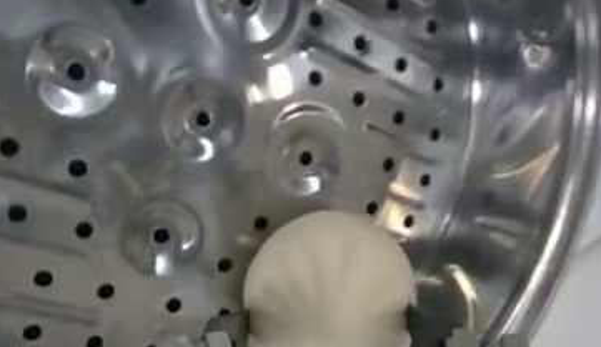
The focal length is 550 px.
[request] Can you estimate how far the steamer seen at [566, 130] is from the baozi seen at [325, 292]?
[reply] The distance from the baozi seen at [325, 292] to the steamer seen at [566, 130] is 12.4 cm.
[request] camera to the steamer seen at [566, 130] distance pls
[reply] The camera's distance to the steamer seen at [566, 130] comes out to 23.1 cm.
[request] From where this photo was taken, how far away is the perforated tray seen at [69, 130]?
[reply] The camera's distance to the perforated tray seen at [69, 130] comes out to 20.9 cm.
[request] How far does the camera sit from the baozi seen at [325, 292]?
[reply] The baozi seen at [325, 292] is at a depth of 24.0 cm.
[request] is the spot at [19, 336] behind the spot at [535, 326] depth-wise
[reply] Nope
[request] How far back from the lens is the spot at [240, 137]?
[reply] Looking through the camera, the spot at [240, 137] is about 23.7 cm away.
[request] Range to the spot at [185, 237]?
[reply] The range from the camera to the spot at [185, 237] is 23.7 cm.
